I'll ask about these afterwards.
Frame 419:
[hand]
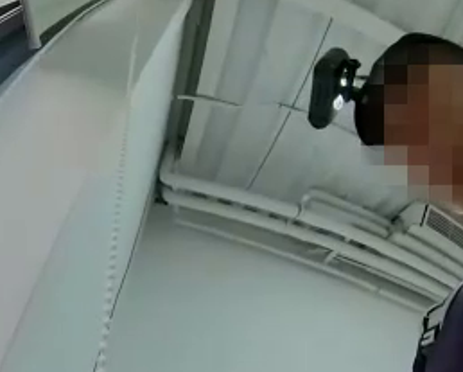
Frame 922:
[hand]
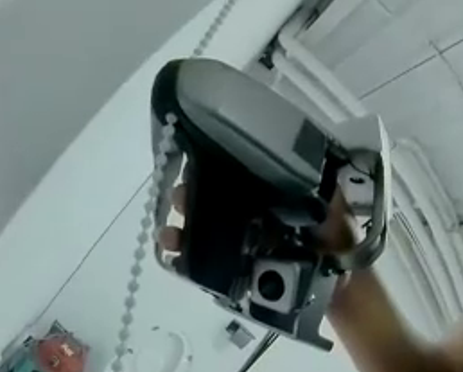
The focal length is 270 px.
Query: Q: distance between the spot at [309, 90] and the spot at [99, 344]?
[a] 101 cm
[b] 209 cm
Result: [b]
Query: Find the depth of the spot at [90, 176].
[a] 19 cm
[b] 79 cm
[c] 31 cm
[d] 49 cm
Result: [c]
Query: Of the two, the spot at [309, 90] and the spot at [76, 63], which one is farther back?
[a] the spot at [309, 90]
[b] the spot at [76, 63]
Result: [a]
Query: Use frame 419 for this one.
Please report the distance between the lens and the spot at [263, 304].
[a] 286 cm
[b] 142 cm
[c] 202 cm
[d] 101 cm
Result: [c]
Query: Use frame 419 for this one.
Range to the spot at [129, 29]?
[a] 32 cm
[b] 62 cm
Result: [b]
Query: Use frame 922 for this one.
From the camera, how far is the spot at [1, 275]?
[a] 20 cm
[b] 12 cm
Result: [a]
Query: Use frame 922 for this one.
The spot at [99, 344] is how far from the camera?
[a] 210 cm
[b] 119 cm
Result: [b]
